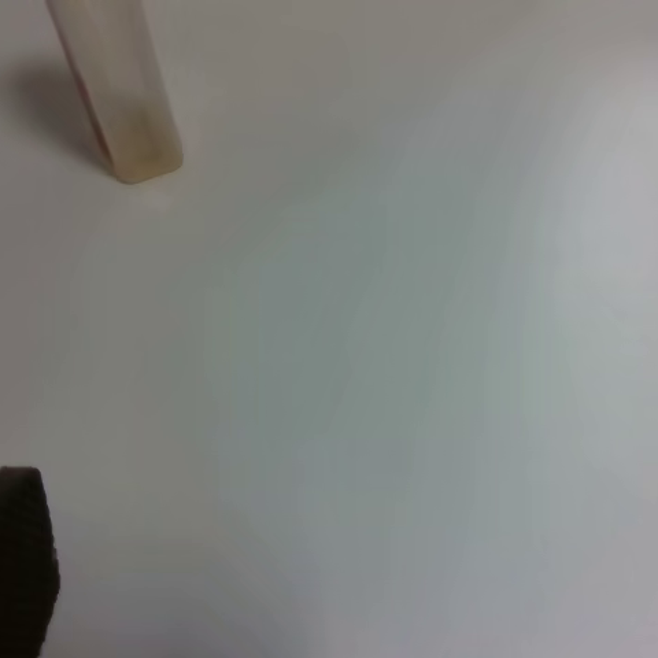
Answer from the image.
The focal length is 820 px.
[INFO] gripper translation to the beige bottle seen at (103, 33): left: 13.7 cm, up: 5.4 cm, forward: 33.3 cm
